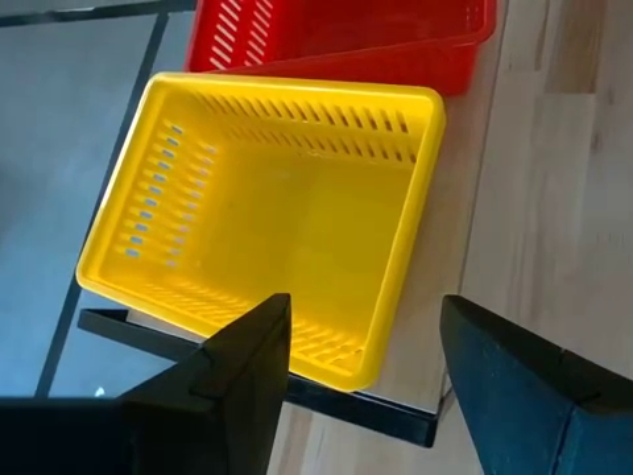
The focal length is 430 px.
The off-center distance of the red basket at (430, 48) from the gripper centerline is 0.038 m right.
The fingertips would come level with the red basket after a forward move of 0.139 m.
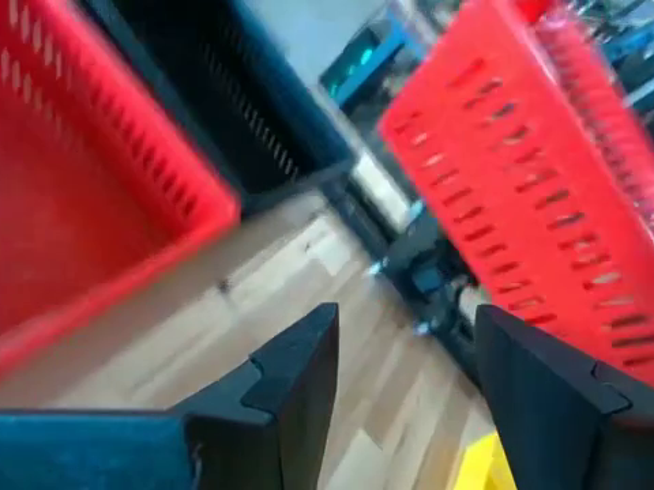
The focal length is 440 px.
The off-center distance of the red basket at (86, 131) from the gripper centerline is 0.149 m left.
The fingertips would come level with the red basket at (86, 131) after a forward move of 0.120 m.
